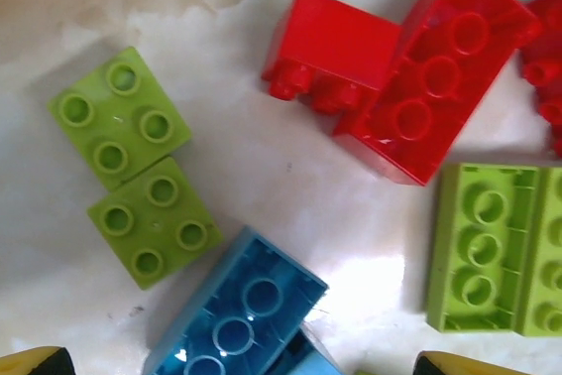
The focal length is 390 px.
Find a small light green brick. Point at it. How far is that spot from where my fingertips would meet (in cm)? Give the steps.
Where the fingertips would meet: pixel (241, 368), depth: about 9.4 cm
Small light green brick: pixel (486, 200), depth: about 14.5 cm
Forward = object depth - fingertip depth = 14.5 - 9.4 = 5.1 cm
Right of the fingertips: about 9.2 cm
Down from the fingertips: about -4.4 cm
Distance = sqrt(forward^2 + right^2 + down^2) = sqrt(5.1^2 + 9.2^2 + (-4.4)^2) = 11.4 cm
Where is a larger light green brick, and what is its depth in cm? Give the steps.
Pixel: (540, 308)
Edges: (539, 192), (539, 335)
Span in the image = 335 - 192 = 143 px
Physical span: about 5.4 cm
Depth = focal length * physical span / span in the image = 390 * 5.4 / 143 = 14.7 cm
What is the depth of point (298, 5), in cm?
10.6
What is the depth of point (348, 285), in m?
0.154
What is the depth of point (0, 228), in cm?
13.5
